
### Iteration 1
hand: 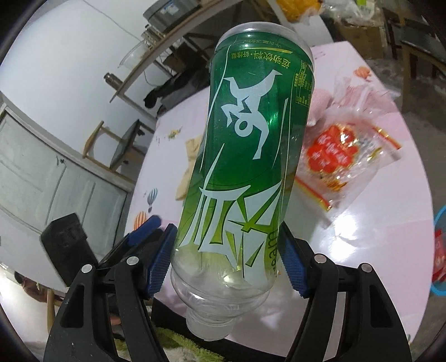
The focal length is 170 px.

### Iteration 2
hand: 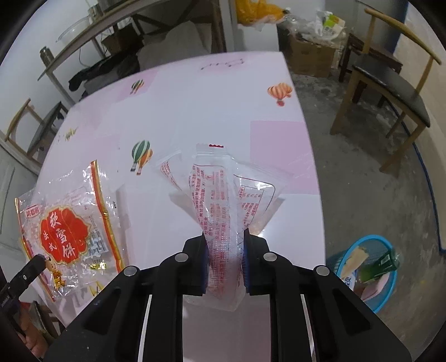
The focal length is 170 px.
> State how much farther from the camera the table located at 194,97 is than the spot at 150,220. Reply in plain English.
by 0.068 metres
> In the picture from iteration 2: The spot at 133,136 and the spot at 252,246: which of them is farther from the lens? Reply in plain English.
The spot at 133,136.
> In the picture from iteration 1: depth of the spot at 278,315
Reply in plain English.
The spot at 278,315 sits about 0.126 metres away.
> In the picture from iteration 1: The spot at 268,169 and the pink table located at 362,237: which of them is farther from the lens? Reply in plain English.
Probably the pink table located at 362,237.
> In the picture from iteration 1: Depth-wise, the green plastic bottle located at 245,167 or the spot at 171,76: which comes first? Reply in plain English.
The green plastic bottle located at 245,167 is closest.
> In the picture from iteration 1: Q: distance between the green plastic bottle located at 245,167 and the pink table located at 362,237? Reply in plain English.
They're about 0.135 metres apart.
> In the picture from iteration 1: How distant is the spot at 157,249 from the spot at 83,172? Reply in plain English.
I'd say 1.917 metres.
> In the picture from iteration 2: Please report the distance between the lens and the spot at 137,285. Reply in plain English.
Estimated at 0.062 metres.
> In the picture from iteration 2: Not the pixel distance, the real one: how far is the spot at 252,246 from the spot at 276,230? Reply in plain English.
~0.055 metres
